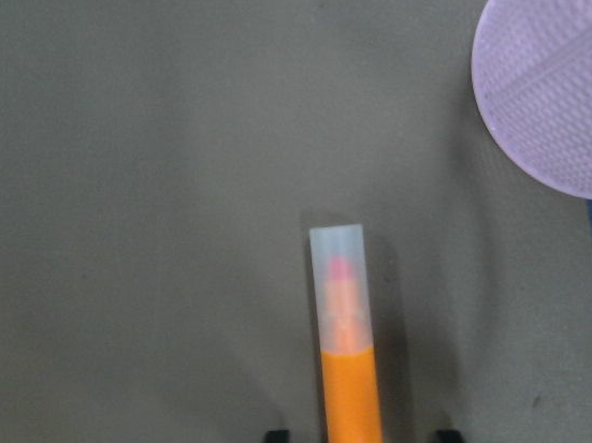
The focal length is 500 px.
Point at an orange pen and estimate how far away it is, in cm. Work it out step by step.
Position in the image: (345, 335)
Edges: (319, 338), (371, 333)
Span in pixels = √((371 − 319)² + (338 − 333)²) = 52 px
Real span ≈ 1.5 cm
Depth = focal length × real span / span in pixels = 500 × 1.5 / 52 = 14.4 cm
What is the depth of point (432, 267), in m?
0.15
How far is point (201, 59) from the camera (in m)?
0.16
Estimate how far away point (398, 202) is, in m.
0.16
